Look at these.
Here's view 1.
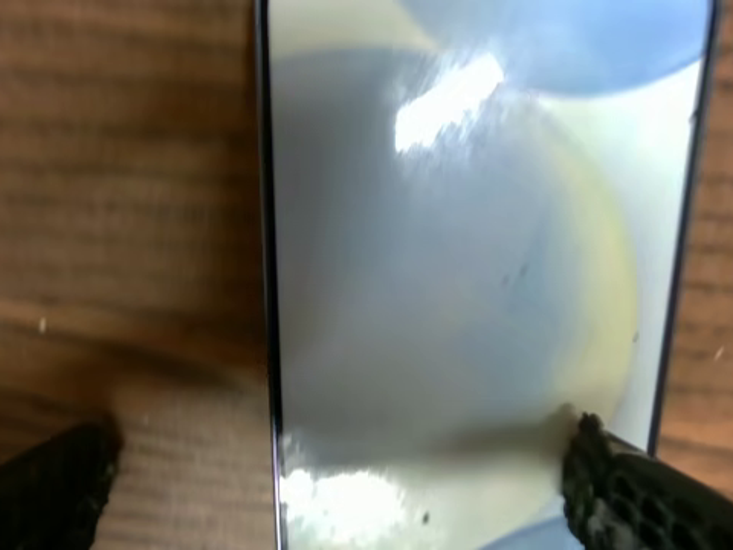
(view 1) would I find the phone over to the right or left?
right
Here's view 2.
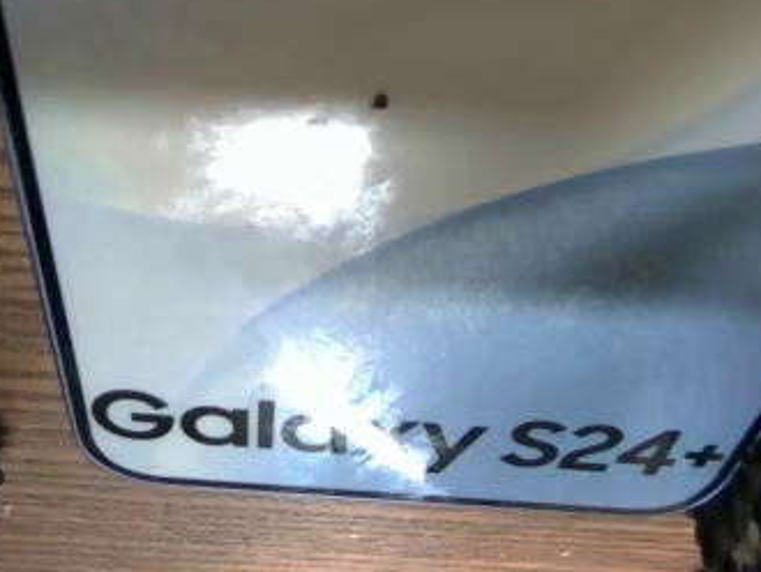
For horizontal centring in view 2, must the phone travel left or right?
left
